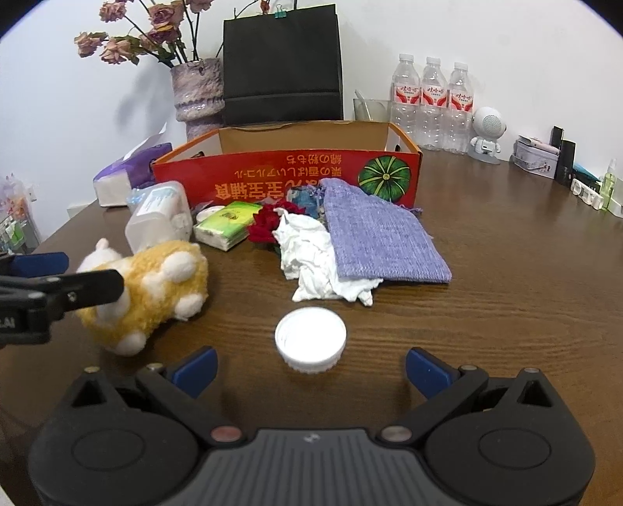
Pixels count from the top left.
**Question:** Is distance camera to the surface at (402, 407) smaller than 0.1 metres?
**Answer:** no

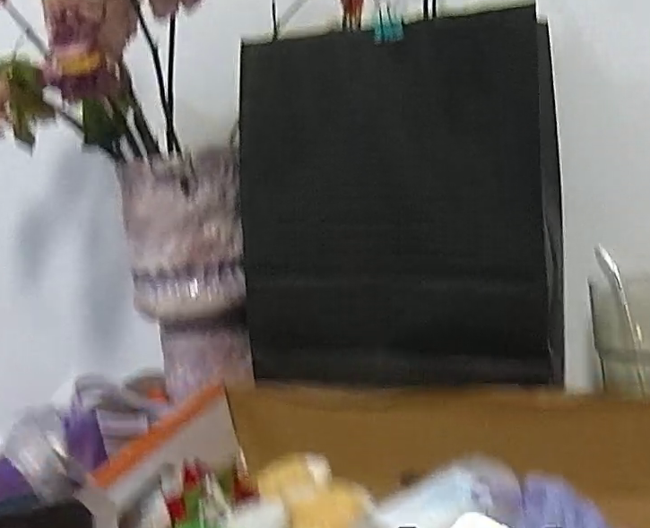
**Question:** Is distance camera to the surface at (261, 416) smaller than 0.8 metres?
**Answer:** yes

